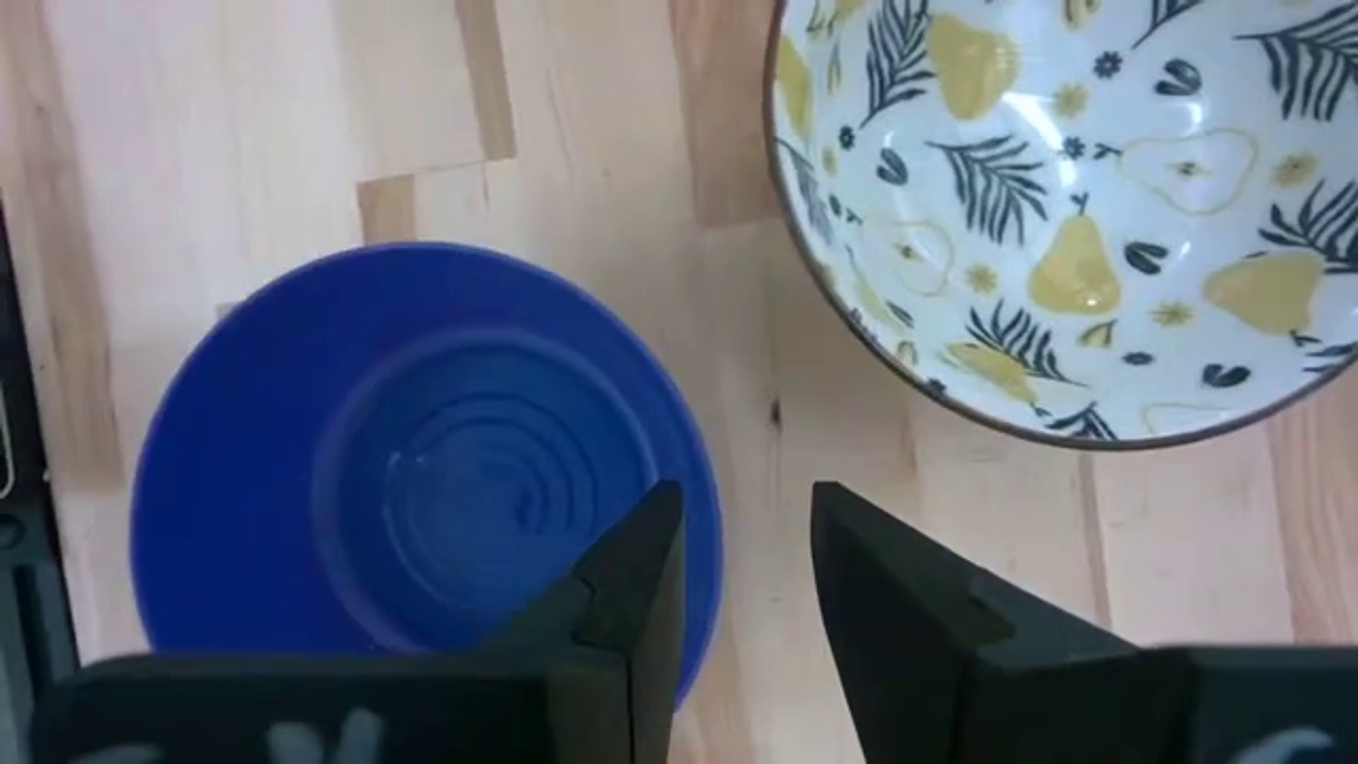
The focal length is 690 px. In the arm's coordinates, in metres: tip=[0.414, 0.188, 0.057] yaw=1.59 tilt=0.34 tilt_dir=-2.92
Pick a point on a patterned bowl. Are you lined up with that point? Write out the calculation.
Patterned bowl: at (1068, 162)
Going straight down, the gripper lands at: (741, 451)
Error right in the image ~ 0.075 m
Error up in the image ~ 0.071 m
Image right, in the arm's axes = (cos(yaw), sin(yaw)) = (cos(1.59), sin(1.59)) = (-0.019, 1.000)
Image up, in the arm's axes = (-sin(yaw), cos(yaw)) = (-1.000, -0.019)
Move = error right * image right + error up * image up = 0.075 * (-0.019, 1.000) + 0.071 * (-1.000, -0.019) = (-0.072, 0.074) m
Target = tip + move = (0.414, 0.188) + (-0.072, 0.074) = (0.342, 0.262) m
Length of the move = sqrt((-0.072)**2 + 0.074**2) = 0.103 m
Lined up (within 0.02 m)? 0.103 >= 0.02, so no
